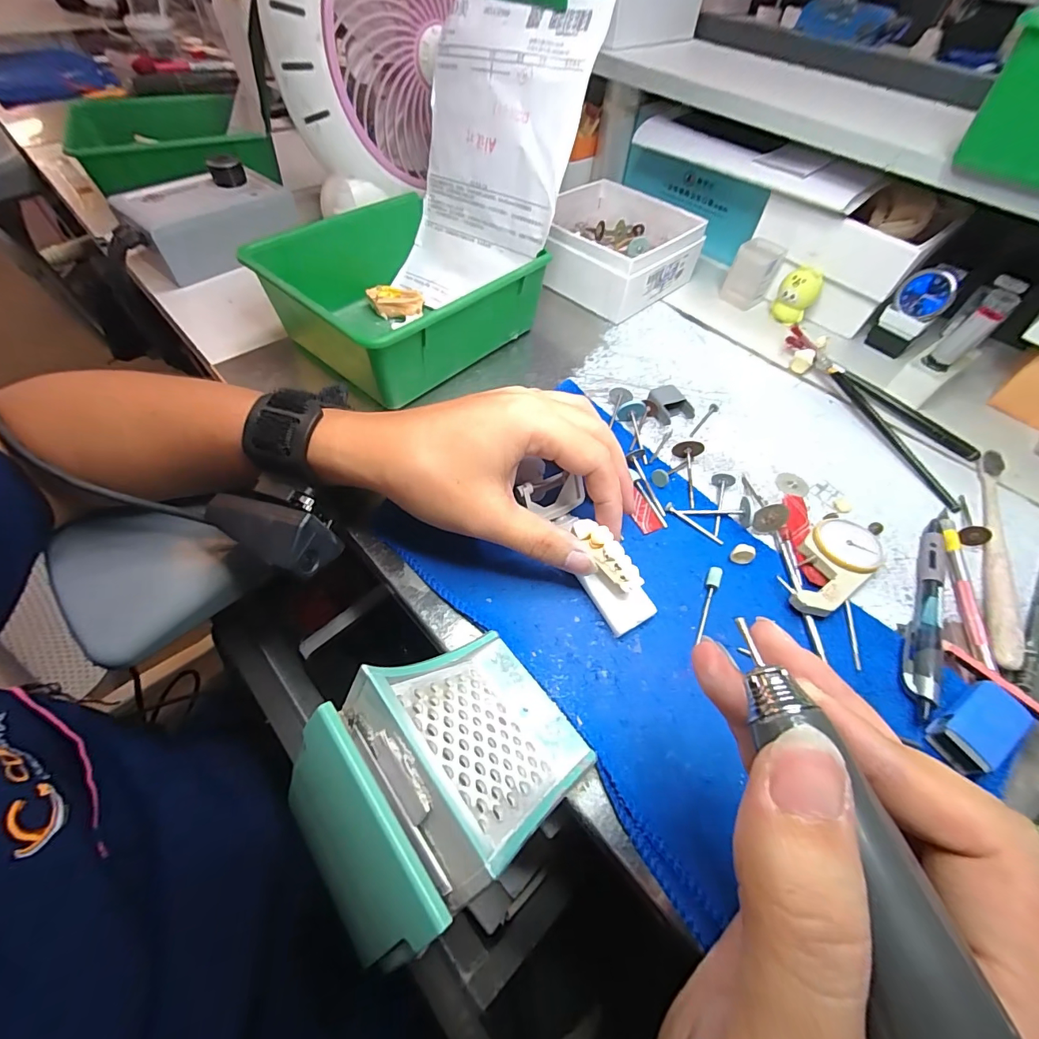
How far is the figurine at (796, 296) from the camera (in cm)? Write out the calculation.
Endpoints: (813, 269), (778, 322)
True size ≈ 5.8 cm
Size in the image = √((813 - 778)² + (322 - 269)²) = 64 px
Focal length ≈ 440 px
Depth = focal length × true size / size in the image = 440 × 5.8 / 64 = 39.9 cm
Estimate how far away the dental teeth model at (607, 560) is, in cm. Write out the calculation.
Endpoints: (580, 519), (631, 591)
True size ≈ 4.6 cm
Size in the image = √((631 - 580)² + (591 - 519)²) = 88 px
Depth = focal length × true size / size in the image = 440 × 4.6 / 88 = 23.0 cm
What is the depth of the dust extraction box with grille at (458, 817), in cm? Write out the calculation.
Endpoints: (323, 880), (532, 676)
True size ≈ 11.0 cm
Size in the image = √((532 - 323)² + (880 - 676)²) = 292 px
Depth = focal length × true size / size in the image = 440 × 11.0 / 292 = 16.6 cm
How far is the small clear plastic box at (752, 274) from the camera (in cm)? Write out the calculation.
Endpoints: (768, 241), (734, 307)
True size ≈ 7.2 cm
Size in the image = √((768 - 734)² + (307 - 241)²) = 74 px
Depth = focal length × true size / size in the image = 440 × 7.2 / 74 = 42.8 cm
